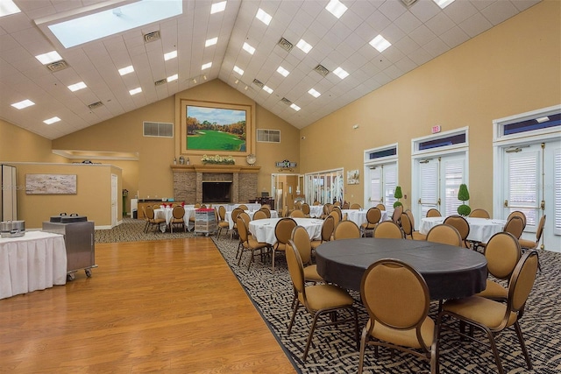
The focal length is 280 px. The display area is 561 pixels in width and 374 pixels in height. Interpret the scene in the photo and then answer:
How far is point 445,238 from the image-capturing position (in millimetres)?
3348

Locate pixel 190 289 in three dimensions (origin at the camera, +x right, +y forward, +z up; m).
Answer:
(-1.26, 3.92, -1.44)

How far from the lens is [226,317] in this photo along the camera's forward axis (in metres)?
3.04

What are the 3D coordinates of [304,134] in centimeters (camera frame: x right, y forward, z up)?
(142, 1647, 311)

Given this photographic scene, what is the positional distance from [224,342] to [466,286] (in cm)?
203

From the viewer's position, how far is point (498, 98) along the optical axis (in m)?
6.34

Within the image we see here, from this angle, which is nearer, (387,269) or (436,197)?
(387,269)

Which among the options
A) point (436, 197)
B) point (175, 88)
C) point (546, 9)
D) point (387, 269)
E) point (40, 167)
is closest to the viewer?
point (387, 269)

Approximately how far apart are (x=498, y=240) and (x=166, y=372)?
3.25 meters

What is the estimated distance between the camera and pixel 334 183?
13.4 metres

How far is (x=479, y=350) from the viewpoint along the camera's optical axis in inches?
91.3

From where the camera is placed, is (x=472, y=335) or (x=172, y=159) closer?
(x=472, y=335)

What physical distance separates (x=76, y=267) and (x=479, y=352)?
5295 mm

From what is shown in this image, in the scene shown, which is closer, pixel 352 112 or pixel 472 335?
pixel 472 335

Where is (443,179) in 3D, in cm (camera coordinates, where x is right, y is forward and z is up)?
(464, 791, 22)

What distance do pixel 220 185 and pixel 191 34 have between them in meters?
8.54

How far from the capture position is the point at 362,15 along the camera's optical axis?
730cm

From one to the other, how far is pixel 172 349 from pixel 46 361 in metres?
0.97

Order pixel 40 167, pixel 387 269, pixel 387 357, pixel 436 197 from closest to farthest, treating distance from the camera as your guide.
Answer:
pixel 387 269
pixel 387 357
pixel 436 197
pixel 40 167

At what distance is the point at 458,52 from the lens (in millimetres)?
7254

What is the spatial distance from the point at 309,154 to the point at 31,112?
39.0 feet

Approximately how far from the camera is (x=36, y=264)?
12.8ft

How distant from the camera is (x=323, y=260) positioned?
243 centimetres
